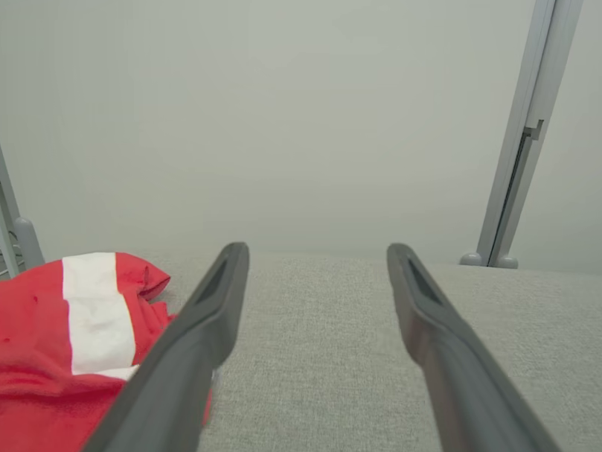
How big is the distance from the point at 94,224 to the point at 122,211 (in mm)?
82

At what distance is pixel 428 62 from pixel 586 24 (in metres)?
0.244

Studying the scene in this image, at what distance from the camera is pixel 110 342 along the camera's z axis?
0.795 feet

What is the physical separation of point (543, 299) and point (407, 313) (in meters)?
0.345

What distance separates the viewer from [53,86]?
2.309 feet

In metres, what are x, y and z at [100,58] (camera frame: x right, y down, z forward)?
(-0.359, -0.299, 0.668)

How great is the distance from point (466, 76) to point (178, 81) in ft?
1.630

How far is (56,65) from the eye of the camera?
0.687 metres

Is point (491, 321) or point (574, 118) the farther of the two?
point (574, 118)

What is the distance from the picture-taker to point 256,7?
59.4 cm

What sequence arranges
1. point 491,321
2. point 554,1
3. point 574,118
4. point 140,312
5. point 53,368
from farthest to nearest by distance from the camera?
point 574,118 > point 554,1 > point 491,321 > point 140,312 > point 53,368

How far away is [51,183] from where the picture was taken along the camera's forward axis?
793 mm

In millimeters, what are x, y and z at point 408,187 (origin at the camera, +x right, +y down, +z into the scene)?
(200, -71, 667)

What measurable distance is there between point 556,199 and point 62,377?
2.468 ft

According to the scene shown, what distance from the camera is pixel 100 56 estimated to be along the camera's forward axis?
66.7cm

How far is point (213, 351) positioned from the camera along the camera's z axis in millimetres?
79

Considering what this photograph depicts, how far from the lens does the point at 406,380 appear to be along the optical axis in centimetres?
25.0

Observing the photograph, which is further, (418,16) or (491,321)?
(418,16)

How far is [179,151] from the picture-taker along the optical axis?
71.5 cm

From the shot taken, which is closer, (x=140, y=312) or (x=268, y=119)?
(x=140, y=312)

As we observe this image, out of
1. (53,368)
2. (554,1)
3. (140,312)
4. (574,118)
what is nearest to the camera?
(53,368)

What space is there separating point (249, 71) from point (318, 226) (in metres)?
0.310

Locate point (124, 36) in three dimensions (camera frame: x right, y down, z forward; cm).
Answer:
(-30.5, -32.9, 64.5)
